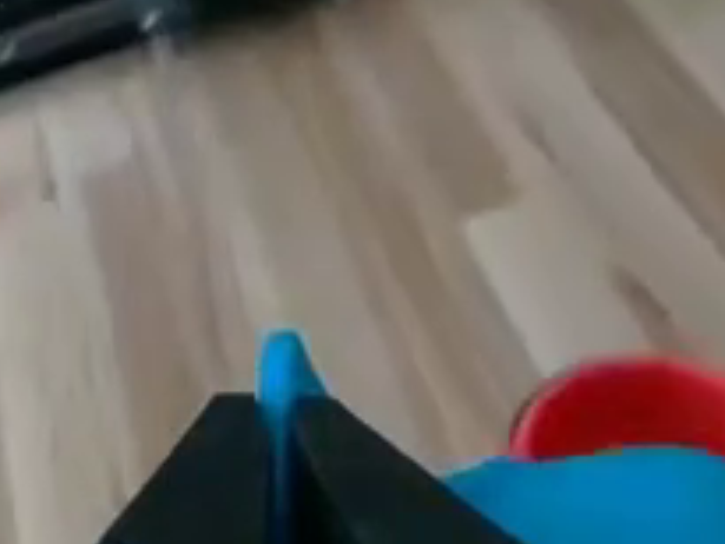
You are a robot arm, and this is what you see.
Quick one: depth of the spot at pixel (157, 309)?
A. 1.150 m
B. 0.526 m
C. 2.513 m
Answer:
B
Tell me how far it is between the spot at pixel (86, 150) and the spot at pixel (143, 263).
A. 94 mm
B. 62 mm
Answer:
A
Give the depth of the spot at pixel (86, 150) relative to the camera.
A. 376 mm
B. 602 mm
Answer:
B
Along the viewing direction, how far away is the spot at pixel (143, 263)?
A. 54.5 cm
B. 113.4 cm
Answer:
A
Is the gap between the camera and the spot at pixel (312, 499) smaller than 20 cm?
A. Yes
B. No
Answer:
A
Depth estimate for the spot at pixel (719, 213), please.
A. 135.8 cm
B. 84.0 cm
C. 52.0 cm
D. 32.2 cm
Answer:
C
